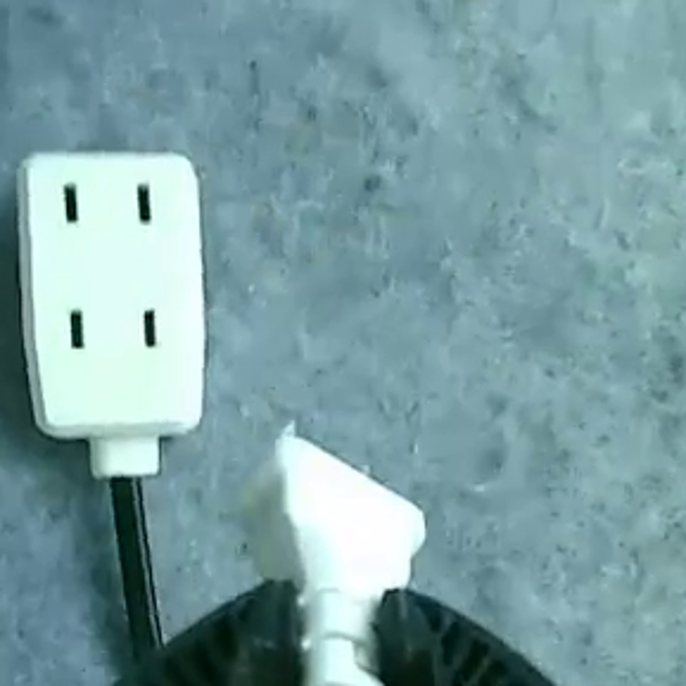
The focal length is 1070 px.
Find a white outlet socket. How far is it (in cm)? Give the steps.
Location: (115, 293)
Opposite edges: (108, 153), (116, 440)
Span in pixels = sqrt((116 - 108)^2 + (440 - 153)^2) = 287 px
True span ≈ 4.8 cm
Distance = focal length * true span / span in pixels = 1070 * 4.8 / 287 = 17.9 cm
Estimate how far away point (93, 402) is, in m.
0.178
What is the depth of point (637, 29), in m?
0.217
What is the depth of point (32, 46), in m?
0.195
